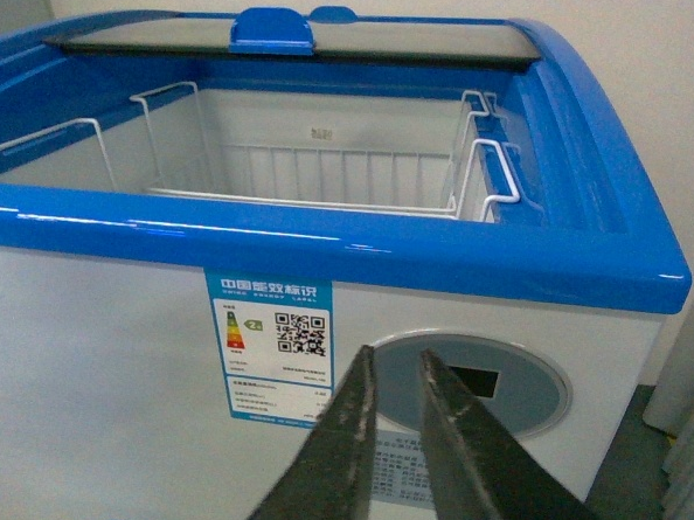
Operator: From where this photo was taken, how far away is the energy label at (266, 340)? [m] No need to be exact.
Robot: 0.27 m
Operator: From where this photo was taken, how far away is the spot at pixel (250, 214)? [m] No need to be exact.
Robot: 0.24 m
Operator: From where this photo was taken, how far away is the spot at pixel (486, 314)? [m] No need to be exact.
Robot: 0.23 m
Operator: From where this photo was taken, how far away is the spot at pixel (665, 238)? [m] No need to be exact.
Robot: 0.22 m
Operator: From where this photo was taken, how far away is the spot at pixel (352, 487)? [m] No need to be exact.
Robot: 0.06 m
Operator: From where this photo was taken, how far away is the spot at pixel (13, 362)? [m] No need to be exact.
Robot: 0.31 m
